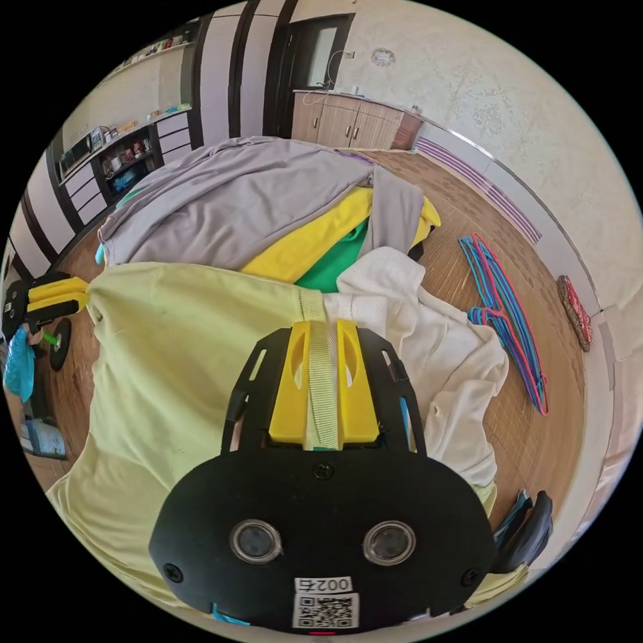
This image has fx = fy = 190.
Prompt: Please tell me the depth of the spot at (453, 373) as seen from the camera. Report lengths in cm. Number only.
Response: 26.2

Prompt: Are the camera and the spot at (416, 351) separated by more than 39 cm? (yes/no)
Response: No.

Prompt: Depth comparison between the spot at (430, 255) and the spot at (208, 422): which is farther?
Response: spot at (430, 255)

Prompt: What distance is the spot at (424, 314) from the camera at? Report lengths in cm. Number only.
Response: 26.4

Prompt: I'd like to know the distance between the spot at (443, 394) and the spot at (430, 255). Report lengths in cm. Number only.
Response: 35.4

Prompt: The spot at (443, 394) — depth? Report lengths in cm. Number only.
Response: 22.7

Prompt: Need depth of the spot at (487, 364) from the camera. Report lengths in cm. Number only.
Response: 23.6

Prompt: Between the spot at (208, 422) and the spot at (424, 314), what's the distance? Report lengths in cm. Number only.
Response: 31.5

